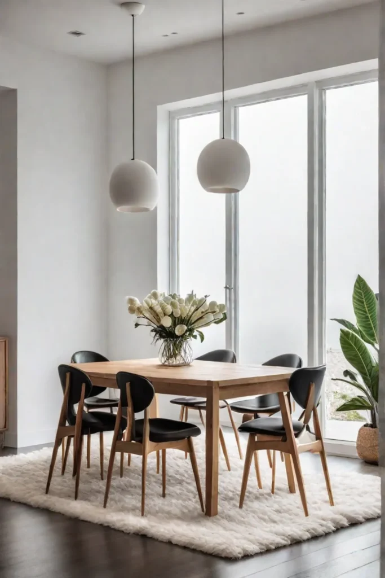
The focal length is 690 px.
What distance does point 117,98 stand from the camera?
22.4ft

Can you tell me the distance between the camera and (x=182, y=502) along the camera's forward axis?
3869 millimetres

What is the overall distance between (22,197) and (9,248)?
1.49 ft

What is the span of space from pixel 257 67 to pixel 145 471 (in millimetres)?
3646

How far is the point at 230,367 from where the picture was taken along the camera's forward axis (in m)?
4.42

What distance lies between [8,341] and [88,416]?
1.87m

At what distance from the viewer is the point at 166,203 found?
6711mm

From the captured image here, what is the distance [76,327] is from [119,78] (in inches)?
96.8

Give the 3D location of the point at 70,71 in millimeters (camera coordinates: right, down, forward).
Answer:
(-1136, -2023, 6484)

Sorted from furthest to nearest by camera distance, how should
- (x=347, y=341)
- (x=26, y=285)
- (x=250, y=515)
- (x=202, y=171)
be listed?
(x=26, y=285)
(x=347, y=341)
(x=202, y=171)
(x=250, y=515)

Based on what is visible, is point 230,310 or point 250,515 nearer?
point 250,515

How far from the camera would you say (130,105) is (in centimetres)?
672

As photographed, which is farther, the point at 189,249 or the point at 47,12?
the point at 189,249

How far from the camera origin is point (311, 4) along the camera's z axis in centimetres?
521

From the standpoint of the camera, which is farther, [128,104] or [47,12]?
[128,104]

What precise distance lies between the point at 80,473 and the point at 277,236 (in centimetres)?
262

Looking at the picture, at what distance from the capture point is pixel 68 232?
6.42m

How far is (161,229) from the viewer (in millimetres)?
6594

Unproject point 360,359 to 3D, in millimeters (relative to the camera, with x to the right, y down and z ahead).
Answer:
(1206, 504, 4988)

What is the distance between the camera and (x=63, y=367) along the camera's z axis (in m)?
4.20

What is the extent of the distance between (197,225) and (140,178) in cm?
215

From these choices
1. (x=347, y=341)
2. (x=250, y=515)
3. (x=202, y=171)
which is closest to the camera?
(x=250, y=515)

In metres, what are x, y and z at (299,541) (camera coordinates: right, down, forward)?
(0.50, 1.18, 3.25)
